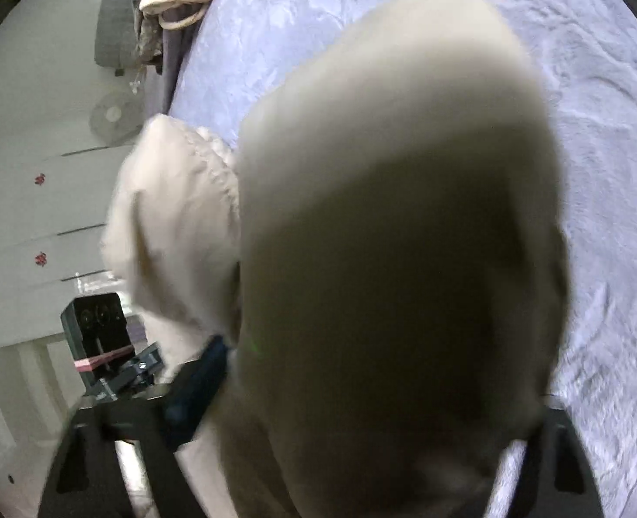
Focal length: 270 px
What's the depth to point (x=245, y=67) in metres? -> 0.19 m.
Which would the camera see as farther away: point (x=259, y=45) or point (x=119, y=126)? -> Point (x=119, y=126).
Has point (x=114, y=132) got more than 3 m of space between it and the camera? -> No.
Tell me how far it is between point (x=102, y=270) and point (x=259, y=45). Report lengths in metres. -> 2.06 m.
